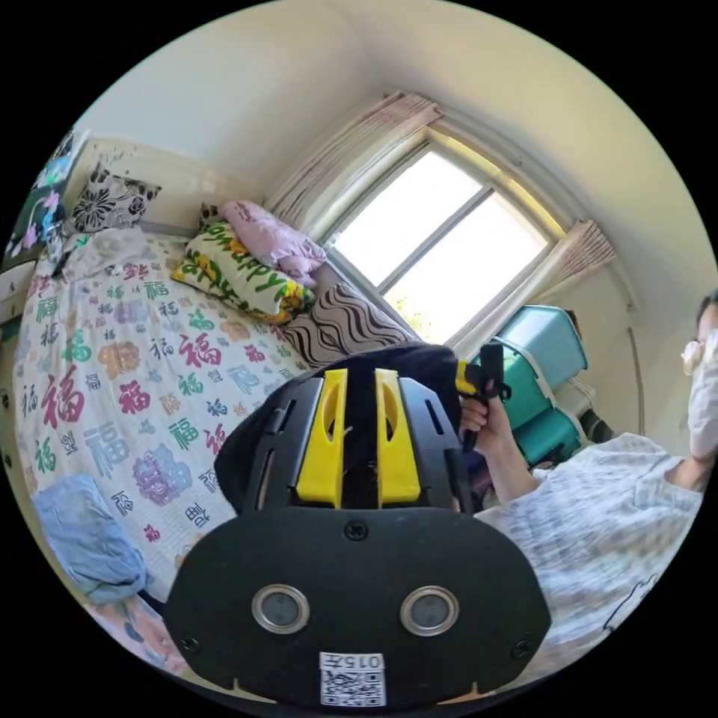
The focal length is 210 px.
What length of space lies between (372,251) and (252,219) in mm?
1015

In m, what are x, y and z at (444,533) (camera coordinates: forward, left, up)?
(0.044, -0.022, -0.045)

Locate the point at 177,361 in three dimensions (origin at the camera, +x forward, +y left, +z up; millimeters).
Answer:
(636, 728, 18)

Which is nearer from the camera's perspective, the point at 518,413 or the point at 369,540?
the point at 369,540

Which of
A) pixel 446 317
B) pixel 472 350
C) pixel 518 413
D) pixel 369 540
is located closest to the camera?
pixel 369 540

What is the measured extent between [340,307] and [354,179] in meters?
1.109

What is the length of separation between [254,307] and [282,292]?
194 mm

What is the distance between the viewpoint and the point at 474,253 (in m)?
1.421

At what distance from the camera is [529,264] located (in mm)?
1257

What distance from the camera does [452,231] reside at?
1.427 m

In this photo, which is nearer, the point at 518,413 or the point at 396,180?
the point at 518,413

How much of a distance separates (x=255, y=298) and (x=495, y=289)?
1742mm

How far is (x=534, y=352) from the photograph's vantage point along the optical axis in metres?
0.769

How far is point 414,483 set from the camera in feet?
0.208

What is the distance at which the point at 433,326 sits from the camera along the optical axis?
1666 mm

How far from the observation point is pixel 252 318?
1.229 meters

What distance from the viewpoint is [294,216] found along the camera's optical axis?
4.571ft

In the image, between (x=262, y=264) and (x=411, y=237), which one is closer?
(x=262, y=264)

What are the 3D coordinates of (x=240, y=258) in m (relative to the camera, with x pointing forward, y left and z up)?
(1.054, 0.744, 0.656)

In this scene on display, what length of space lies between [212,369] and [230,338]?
25.6 centimetres

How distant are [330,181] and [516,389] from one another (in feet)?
6.198

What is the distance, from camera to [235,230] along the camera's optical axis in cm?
107.8

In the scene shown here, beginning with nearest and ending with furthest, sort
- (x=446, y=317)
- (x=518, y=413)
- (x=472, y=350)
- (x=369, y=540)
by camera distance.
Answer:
(x=369, y=540) < (x=518, y=413) < (x=472, y=350) < (x=446, y=317)
